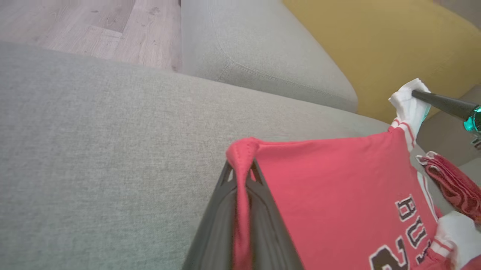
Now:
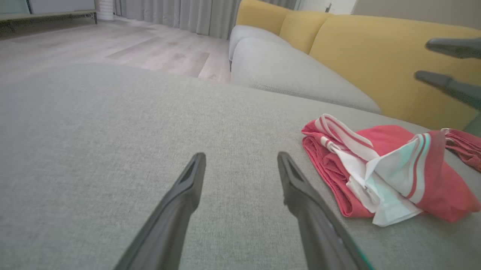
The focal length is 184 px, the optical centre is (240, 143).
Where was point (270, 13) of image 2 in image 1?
out of view
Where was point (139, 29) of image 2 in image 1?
out of view
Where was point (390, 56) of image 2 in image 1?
[380, 33]
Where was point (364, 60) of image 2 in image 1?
[348, 28]
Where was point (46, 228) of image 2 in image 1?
out of view
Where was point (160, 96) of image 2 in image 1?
[37, 201]
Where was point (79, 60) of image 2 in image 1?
out of view
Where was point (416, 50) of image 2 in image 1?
[411, 36]
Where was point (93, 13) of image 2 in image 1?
out of view
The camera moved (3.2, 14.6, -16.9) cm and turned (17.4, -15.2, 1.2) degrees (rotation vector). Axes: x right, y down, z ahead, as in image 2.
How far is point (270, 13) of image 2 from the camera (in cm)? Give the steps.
In image 1: out of view, so can't triangulate
Depth by eye ≈ 238.4 cm
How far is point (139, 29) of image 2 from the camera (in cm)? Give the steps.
In image 1: out of view, so can't triangulate
Depth by eye ≈ 245.1 cm
